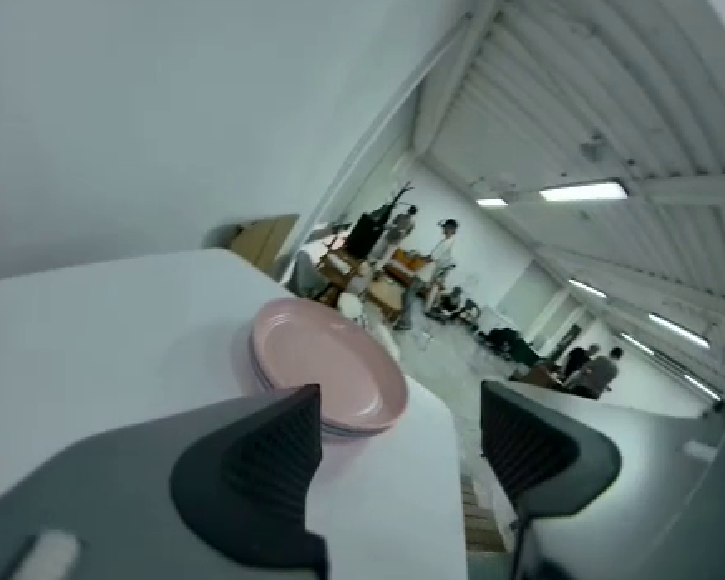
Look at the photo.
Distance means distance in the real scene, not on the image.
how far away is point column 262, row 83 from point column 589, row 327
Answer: 614.0 centimetres
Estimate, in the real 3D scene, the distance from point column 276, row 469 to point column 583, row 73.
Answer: 225.0 centimetres
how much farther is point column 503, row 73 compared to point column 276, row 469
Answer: 140.6 centimetres
